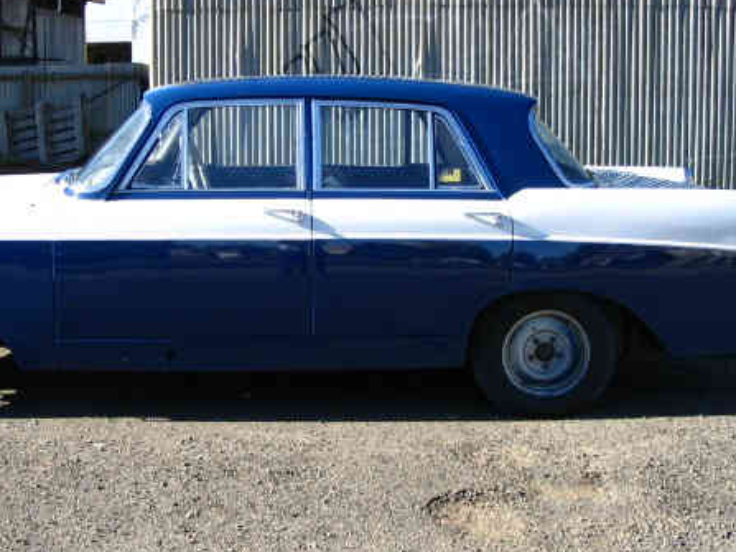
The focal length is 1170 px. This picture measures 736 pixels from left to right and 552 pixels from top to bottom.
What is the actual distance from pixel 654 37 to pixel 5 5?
16333 millimetres

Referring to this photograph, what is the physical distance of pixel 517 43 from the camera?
15.2m

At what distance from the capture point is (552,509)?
185 inches

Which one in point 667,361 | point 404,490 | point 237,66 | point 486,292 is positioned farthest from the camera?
point 237,66

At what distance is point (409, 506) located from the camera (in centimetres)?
471

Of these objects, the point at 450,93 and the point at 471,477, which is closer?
the point at 471,477

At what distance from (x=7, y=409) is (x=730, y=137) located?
1183cm

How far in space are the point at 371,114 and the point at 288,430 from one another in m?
1.65

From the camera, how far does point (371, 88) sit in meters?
5.99

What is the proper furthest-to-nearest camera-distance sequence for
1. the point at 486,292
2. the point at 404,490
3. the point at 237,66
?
the point at 237,66 > the point at 486,292 > the point at 404,490

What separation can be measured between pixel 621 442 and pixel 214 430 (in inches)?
76.7

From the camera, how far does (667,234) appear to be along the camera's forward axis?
5.93 metres

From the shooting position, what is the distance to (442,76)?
15190 millimetres

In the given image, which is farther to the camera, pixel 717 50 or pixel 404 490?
pixel 717 50

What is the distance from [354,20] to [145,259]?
983 centimetres

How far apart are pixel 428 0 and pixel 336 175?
9.60 m

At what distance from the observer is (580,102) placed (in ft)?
50.1

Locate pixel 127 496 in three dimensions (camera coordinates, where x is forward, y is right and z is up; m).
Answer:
(4.75, -0.98, -0.90)

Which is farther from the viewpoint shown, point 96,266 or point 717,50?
point 717,50

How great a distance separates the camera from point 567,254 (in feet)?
19.2

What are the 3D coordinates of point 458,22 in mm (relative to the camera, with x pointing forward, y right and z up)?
(15054, 1161, 3258)

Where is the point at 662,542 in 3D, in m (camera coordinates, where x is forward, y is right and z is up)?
(4.43, 1.10, -1.00)

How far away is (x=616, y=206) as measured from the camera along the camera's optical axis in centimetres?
594
